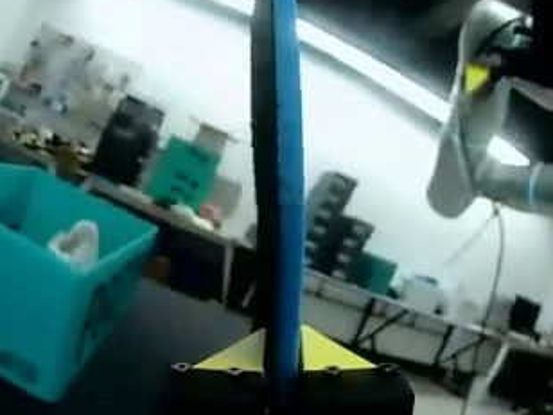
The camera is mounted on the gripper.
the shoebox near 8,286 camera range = 1 ft
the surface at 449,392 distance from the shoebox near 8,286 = 13 ft
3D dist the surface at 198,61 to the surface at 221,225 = 5 ft
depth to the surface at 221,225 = 10 ft
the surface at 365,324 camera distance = 11 ft
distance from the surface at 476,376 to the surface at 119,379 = 13 ft
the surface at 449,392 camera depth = 11 ft
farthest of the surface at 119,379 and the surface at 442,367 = the surface at 442,367
